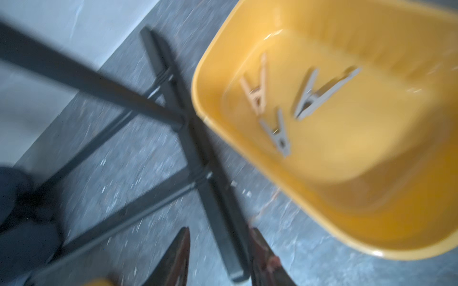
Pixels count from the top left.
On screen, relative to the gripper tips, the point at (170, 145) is higher.
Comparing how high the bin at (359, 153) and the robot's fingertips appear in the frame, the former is higher.
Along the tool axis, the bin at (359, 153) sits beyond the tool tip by 88mm.
